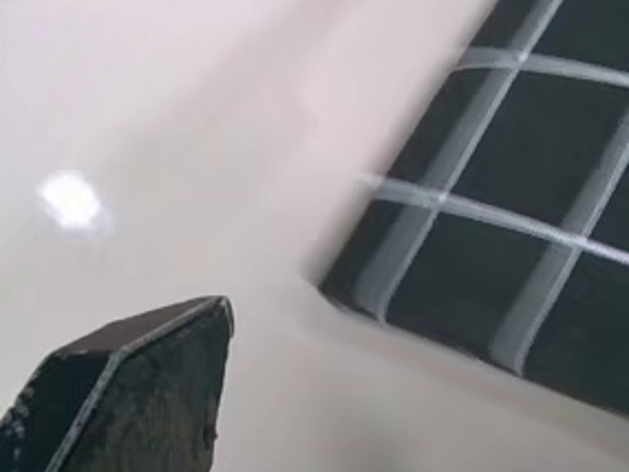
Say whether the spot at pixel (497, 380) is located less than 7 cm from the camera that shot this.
No
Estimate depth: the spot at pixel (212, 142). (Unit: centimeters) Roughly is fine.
27 cm
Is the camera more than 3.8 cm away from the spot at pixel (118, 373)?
Yes
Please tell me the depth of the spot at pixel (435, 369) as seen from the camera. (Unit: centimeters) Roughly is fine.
17 cm
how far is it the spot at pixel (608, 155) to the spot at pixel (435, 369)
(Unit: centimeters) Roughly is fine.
6 cm
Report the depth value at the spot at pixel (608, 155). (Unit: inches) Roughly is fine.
7 in
